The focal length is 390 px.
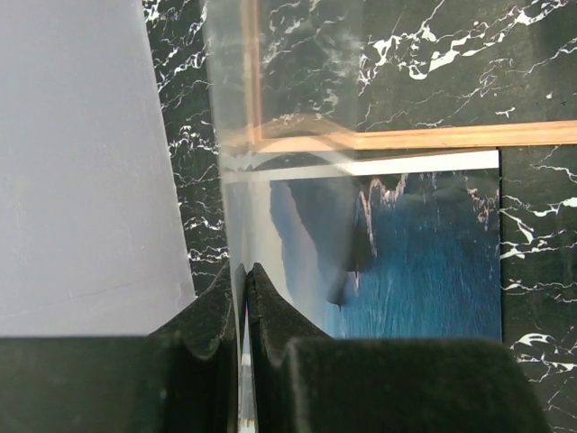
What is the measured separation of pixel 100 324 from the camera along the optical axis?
635mm

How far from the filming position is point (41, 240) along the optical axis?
0.579 m

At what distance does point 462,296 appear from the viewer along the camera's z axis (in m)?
0.439

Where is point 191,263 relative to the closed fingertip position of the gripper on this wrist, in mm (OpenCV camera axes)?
(-178, 75, 616)

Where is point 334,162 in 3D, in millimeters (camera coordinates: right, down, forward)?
(58, -69, 509)

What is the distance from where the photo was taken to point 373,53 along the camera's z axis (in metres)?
0.464

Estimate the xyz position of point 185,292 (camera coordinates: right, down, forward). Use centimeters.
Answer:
(-20.8, 15.3, 76.5)

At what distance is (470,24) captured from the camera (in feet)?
1.308

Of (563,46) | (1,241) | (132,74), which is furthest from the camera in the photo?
(132,74)

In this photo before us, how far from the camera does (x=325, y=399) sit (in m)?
0.030

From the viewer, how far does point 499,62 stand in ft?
1.275

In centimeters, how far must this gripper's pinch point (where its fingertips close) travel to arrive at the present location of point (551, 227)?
35.1

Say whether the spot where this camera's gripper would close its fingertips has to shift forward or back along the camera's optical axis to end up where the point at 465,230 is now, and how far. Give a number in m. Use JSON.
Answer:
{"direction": "forward", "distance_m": 0.278}

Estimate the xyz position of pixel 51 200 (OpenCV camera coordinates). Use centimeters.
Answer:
(-38.4, -2.6, 59.5)

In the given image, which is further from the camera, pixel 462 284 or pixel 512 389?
pixel 462 284

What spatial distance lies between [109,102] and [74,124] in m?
0.082

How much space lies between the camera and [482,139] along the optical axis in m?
0.403

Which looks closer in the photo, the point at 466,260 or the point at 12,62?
the point at 466,260

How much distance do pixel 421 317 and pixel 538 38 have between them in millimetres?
304

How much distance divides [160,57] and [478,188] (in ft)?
1.978

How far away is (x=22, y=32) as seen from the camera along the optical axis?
22.94 inches

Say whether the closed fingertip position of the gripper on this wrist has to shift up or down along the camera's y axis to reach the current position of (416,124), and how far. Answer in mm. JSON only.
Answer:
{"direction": "up", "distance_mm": 120}

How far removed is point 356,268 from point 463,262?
0.132 meters

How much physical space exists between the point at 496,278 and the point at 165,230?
561mm

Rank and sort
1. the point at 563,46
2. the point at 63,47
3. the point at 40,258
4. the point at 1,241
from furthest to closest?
the point at 63,47, the point at 40,258, the point at 1,241, the point at 563,46

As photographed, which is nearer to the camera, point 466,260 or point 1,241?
point 466,260

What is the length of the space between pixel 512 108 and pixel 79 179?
0.617 metres
